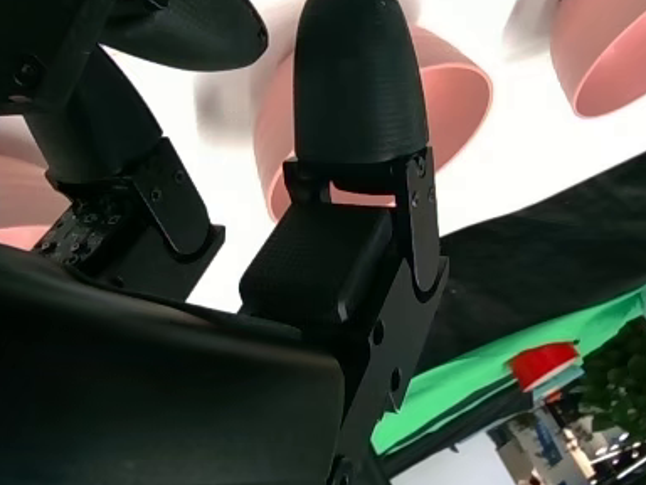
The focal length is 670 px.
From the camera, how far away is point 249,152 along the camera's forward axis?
0.365 meters

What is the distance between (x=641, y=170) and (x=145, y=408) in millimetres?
1107

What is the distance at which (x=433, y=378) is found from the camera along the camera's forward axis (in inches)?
34.93

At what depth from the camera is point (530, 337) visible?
0.953m

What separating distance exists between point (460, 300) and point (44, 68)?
0.907 metres

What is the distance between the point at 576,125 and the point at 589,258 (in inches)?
17.50

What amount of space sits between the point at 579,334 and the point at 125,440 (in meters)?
1.082

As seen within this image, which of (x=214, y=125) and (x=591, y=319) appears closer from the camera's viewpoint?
(x=214, y=125)

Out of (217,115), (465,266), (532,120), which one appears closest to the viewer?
(217,115)

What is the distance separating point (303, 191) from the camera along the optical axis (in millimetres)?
131

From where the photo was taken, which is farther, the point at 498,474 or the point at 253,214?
the point at 498,474

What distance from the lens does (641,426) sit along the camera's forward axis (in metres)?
3.876

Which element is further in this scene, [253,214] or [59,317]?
[253,214]

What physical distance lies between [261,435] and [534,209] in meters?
0.974

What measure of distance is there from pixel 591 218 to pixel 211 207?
76.7 centimetres

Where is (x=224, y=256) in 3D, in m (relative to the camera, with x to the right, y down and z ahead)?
(-0.067, 0.009, 0.460)

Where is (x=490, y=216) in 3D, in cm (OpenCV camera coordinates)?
(17.4, -2.7, 68.1)

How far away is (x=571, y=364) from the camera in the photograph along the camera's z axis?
3.413 ft

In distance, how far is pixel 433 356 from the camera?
2.957ft

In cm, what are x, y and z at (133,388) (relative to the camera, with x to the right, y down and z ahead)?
(-1.9, 1.4, 6.8)

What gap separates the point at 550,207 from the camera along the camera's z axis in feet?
3.277

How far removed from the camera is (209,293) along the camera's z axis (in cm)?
50.4

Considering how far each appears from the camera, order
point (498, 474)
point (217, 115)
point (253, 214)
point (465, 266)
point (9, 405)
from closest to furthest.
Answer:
1. point (9, 405)
2. point (217, 115)
3. point (253, 214)
4. point (465, 266)
5. point (498, 474)
